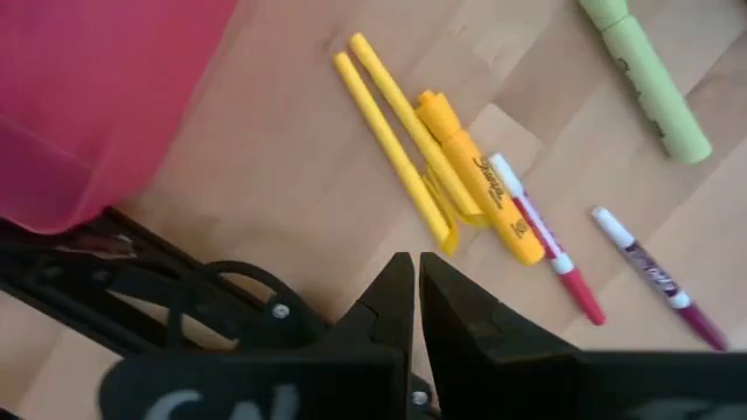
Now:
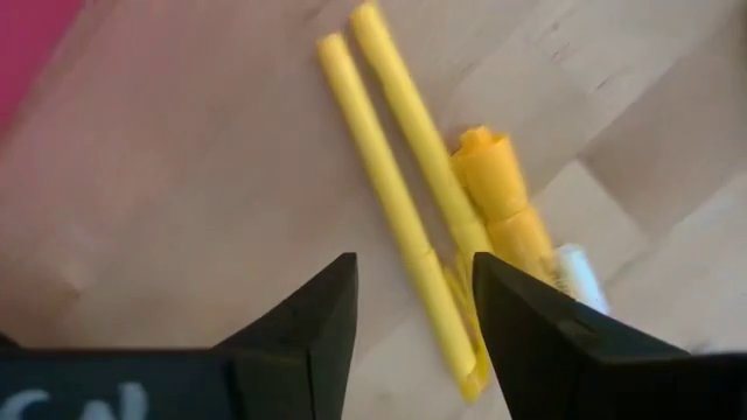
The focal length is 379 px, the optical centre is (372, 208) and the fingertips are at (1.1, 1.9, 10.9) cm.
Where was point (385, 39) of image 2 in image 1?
[369, 51]
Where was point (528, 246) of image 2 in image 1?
[465, 154]
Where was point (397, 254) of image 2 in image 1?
[392, 170]
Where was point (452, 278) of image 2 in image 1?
[427, 181]
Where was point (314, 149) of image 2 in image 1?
[338, 116]
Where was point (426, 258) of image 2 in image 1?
[408, 169]
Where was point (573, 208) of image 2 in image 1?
[493, 131]
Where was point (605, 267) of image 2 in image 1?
[519, 165]
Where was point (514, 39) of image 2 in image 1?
[441, 38]
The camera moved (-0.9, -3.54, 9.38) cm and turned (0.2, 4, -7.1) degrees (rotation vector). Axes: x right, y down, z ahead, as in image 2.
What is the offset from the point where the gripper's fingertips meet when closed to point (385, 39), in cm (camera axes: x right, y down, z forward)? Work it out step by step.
In image 1: (369, 51)
Lens distortion: small
Corrected for the turn = (369, 51) rotated by (-0.2, -4, 7.1) degrees = (362, 52)
Shift in x = 362 - 385 = -23 px
Pixels from centre = 362 - 372 = -10 px
Depth = (focal length · move right - pixels from centre · move ahead) / shift = (379 · (-0.9) - (-10) · 9.38) / (-23) = (-341.1 - (-93.8)) / (-23) = -247.3 / (-23) = 10.8 cm
Right of the camera = (x - centre x) · depth / focal length = (385 - 372) · 10.8 / 379 = 0.4 cm
Down from the camera = (y - centre y) · depth / focal length = (39 - 208) · 10.8 / 379 = -4.8 cm
From the fingertips = (right, down, depth) - fingertips = (0.4, -4.8, 10.8) - (1.1, 1.9, 10.9) = (-0.7, -6.7, -0.1) cm
Is that point where the fingertips would close? no
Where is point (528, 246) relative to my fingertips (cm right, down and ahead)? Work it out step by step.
In image 1: (465, 154)
Lens distortion: small
Corrected for the turn = (465, 154) rotated by (-0.2, -4, 7.1) degrees = (443, 166)
Shift in x = 443 - 528 = -85 px
Pixels from centre = 443 - 372 = 71 px
Depth = (focal length · move right - pixels from centre · move ahead) / shift = (379 · (-0.9) - 71 · 9.38) / (-85) = (-341.1 - 665.98) / (-85) = -1007.08 / (-85) = 11.8 cm
Right of the camera = (x - centre x) · depth / focal length = (528 - 372) · 11.8 / 379 = 4.9 cm
Down from the camera = (y - centre y) · depth / focal length = (246 - 208) · 11.8 / 379 = 1.2 cm
From the fingertips = (right, down, depth) - fingertips = (4.9, 1.2, 11.8) - (1.1, 1.9, 10.9) = (3.8, -0.7, 0.9) cm
Is that point where the fingertips would close? maybe
